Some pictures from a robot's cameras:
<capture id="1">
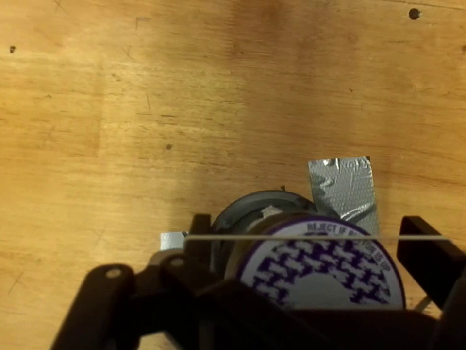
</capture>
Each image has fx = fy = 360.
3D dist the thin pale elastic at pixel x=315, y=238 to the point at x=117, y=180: 18.3 cm
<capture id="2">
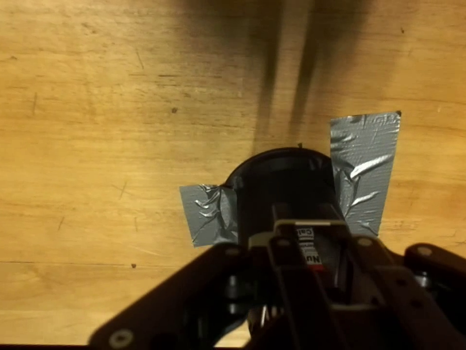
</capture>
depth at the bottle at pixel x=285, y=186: 24.2 cm
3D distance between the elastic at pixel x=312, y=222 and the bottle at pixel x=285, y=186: 8.2 cm
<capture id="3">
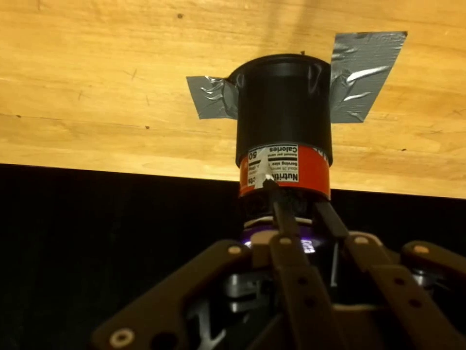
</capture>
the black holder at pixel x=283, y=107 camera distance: 27.0 cm
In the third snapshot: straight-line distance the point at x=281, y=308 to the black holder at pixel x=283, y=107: 20.3 cm
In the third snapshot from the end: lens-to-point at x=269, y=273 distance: 13.1 cm
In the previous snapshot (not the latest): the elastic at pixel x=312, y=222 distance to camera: 16.2 cm
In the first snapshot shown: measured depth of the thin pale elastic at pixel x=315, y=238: 13.2 cm
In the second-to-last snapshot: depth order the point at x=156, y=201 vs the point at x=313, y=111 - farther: The point at x=156, y=201
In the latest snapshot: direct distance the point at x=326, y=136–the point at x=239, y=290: 19.0 cm
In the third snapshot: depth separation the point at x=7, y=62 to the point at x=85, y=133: 11.5 cm
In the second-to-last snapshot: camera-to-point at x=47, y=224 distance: 30.2 cm
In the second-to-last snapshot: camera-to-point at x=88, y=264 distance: 33.4 cm
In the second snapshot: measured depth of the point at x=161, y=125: 24.8 cm
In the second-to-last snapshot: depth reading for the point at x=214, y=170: 27.2 cm
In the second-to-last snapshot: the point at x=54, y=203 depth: 28.9 cm
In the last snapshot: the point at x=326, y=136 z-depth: 28.0 cm
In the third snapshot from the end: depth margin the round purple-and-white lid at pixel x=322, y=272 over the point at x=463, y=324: 5.4 cm
